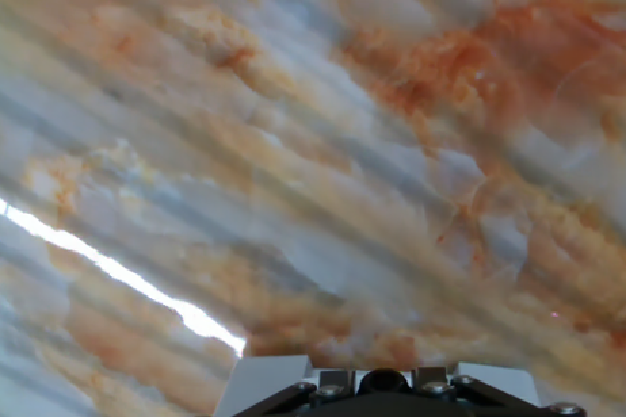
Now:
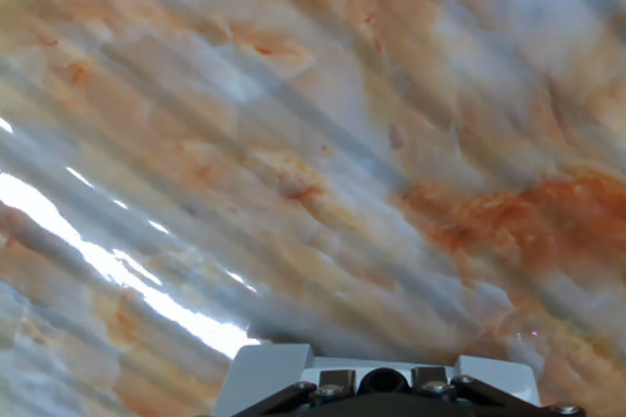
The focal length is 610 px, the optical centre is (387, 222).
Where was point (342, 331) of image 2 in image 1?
[300, 227]
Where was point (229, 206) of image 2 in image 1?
[157, 85]
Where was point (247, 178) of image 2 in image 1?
[171, 47]
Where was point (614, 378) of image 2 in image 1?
[608, 253]
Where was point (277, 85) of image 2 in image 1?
out of view
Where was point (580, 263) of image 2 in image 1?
[551, 110]
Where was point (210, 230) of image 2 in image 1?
[141, 118]
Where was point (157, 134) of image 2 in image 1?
[69, 5]
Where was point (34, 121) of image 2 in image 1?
out of view
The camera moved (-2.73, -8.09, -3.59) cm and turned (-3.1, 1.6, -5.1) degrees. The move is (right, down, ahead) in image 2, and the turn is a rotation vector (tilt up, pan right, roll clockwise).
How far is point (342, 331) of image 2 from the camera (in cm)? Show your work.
Match in image 1: (300, 227)
Lens distortion: small
Without the rotation = (300, 227) rotated by (3.1, -1.6, 5.1) degrees = (284, 185)
Disparity in y = 185 - 331 = -146 px
Pixels from centre = 185 - 222 = -37 px
Depth = (focal length * move down - pixels from centre * move ahead) / disparity = (610 * (-8.09) - (-37) * (-3.59)) / (-146) = (-4934.9 - 132.83) / (-146) = -5067.73 / (-146) = 34.7 cm
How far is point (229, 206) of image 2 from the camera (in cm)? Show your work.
Match in image 1: (157, 85)
Lens distortion: small
Without the rotation = (157, 85) rotated by (3.1, -1.6, 5.1) degrees = (149, 27)
Disparity in y = 27 - 206 = -179 px
Pixels from centre = 27 - 222 = -195 px
Depth = (focal length * move down - pixels from centre * move ahead) / disparity = (610 * (-8.09) - (-195) * (-3.59)) / (-179) = (-4934.9 - 700.05) / (-179) = -5634.95 / (-179) = 31.5 cm
